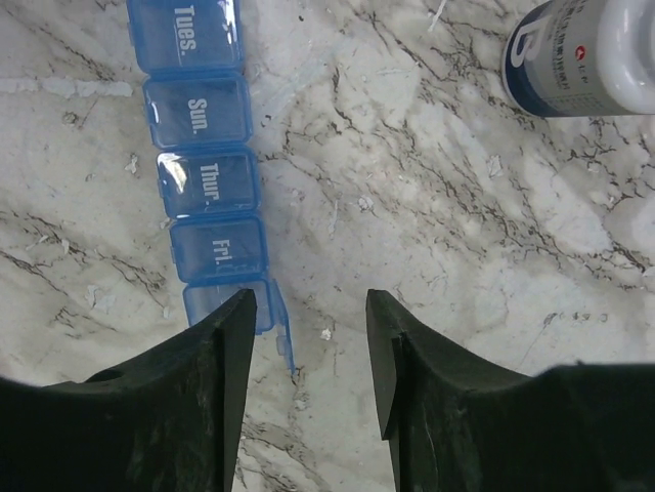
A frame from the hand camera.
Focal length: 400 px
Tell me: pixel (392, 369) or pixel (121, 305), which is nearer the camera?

Pixel (392, 369)

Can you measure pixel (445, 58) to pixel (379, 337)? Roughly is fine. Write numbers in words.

One hundred thirty-eight millimetres

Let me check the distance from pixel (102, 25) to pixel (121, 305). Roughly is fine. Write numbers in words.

One hundred twenty-five millimetres

